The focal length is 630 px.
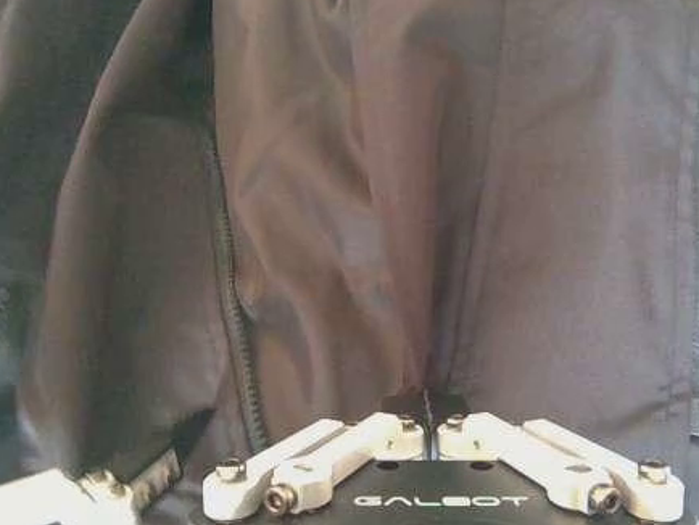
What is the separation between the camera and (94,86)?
1.110ft

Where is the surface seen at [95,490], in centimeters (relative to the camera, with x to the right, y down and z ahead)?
(-7.8, 7.1, 20.0)

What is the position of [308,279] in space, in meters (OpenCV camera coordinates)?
(-0.017, 0.007, 0.266)

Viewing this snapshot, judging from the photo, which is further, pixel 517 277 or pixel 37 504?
pixel 517 277

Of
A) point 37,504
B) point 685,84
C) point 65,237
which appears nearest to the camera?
point 37,504

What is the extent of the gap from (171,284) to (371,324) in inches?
4.11

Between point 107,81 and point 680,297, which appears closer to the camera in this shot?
point 680,297

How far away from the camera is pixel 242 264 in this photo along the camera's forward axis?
11.43 inches

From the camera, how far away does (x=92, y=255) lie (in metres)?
0.298

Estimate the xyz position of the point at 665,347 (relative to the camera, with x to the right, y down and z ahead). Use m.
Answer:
(0.115, 0.031, 0.222)

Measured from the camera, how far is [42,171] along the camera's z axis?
1.100ft

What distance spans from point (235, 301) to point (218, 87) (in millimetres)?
106

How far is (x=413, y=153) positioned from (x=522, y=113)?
0.166ft

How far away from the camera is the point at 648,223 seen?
0.231 meters

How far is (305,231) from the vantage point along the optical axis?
0.271 metres

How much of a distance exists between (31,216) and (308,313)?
167 mm

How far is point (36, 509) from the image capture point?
0.190 meters

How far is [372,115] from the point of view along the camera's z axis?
25.0 centimetres

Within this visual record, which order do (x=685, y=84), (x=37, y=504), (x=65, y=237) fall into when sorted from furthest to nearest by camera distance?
(x=65, y=237)
(x=685, y=84)
(x=37, y=504)

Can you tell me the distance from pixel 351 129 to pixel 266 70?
0.170 feet

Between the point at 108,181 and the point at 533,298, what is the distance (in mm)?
205

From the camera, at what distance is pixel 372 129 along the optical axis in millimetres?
249
